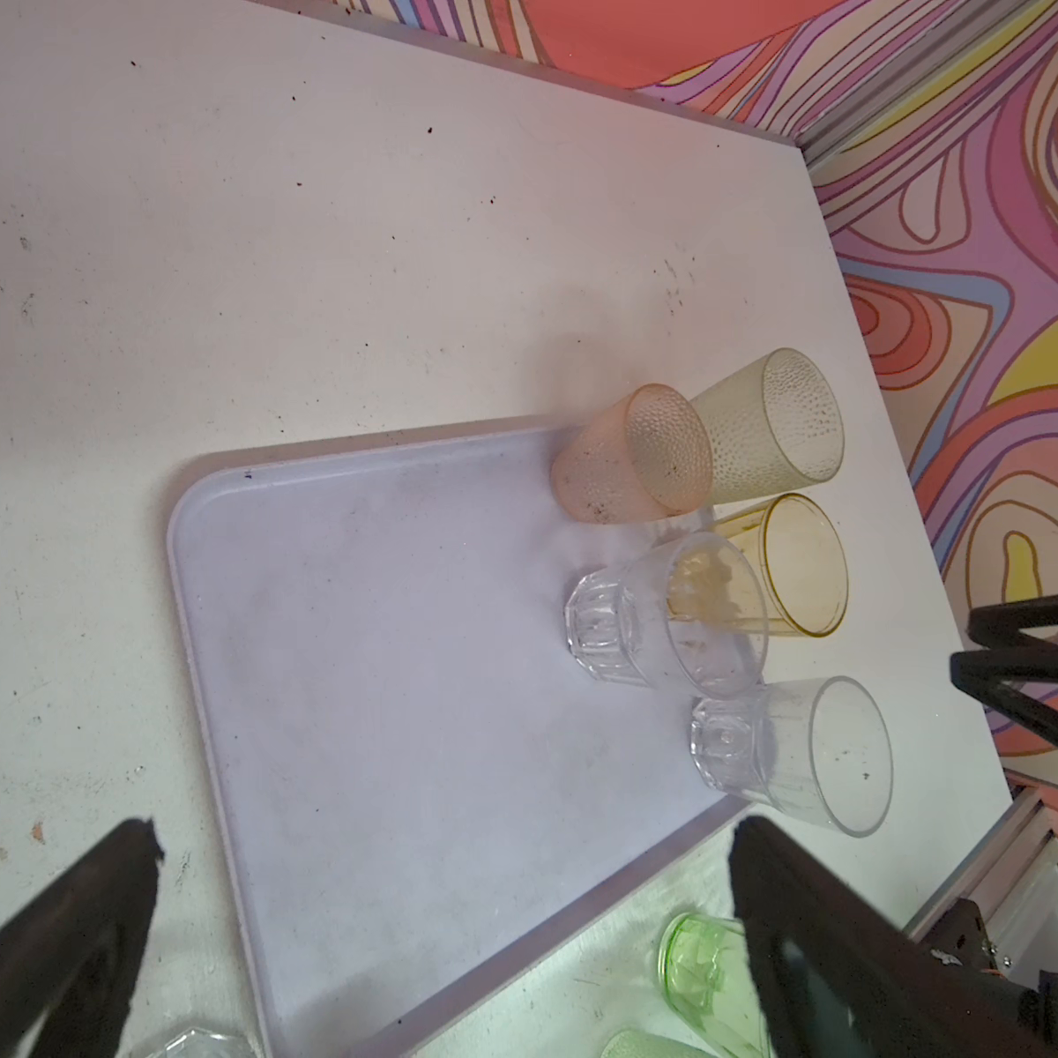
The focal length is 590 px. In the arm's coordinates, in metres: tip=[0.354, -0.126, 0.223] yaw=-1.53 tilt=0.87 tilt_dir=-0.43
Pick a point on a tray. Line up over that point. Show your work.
Tray: at (452, 795)
Spot straight below the gripper: (222, 762)
Gap right in the picture ≈ 0.121 m
Gap up in the picture ≈ -0.022 m
Picture right, in the arm's axes = (cos(yaw), sin(yaw)) = (cos(-1.53), sin(-1.53)) = (0.041, -0.999)
Picture up, in the arm's axes = (-sin(yaw), cos(yaw)) = (0.999, 0.041)
Move = gap right × picture right + gap up × picture up = 0.121 × (0.041, -0.999) + (-0.022) × (0.999, 0.041) = (-0.017, -0.122) m
New position = tip + move = (0.354, -0.126) + (-0.017, -0.122) = (0.337, -0.248) m
Length of the move = √((-0.017)² + (-0.122)²) = 0.123 m
Lined up to begin with (within 0.02 m)? 0.123 ≥ 0.02, so no
